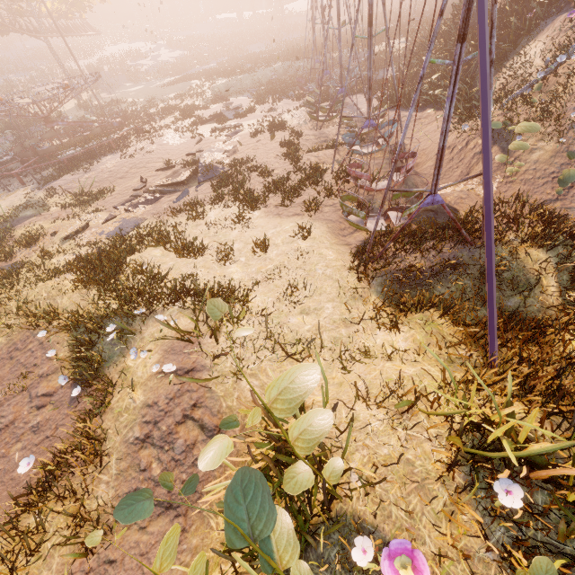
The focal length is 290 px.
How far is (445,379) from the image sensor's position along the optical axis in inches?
175

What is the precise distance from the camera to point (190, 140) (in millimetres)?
19641

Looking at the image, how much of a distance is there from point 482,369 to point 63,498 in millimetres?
6859

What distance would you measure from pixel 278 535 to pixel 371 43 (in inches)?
481

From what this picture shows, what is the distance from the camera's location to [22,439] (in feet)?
18.5

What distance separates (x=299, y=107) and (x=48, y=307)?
787 inches

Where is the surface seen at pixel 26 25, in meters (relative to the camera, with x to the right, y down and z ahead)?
(-29.73, -29.83, 32.75)

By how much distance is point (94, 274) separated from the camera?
29.0ft

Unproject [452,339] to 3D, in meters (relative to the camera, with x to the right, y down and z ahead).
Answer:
(3.30, 1.03, 5.75)

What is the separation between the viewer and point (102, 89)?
40344 mm

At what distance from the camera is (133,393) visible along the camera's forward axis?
5.56m

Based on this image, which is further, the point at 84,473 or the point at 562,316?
the point at 562,316

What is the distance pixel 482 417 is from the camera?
159 inches

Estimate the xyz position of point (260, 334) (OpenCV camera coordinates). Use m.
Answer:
(-0.61, 1.04, 6.36)

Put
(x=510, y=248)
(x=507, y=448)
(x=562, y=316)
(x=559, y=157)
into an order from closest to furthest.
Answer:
(x=507, y=448), (x=562, y=316), (x=510, y=248), (x=559, y=157)

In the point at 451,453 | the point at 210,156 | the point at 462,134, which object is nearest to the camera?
the point at 451,453

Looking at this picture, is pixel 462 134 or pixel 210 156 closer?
pixel 462 134

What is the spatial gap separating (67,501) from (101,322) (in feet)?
12.3

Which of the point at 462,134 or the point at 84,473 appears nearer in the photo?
the point at 84,473

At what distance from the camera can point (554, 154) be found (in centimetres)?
938

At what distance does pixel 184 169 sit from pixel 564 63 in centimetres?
1629

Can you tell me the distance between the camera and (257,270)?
8.45 metres

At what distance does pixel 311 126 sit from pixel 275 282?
14685 mm
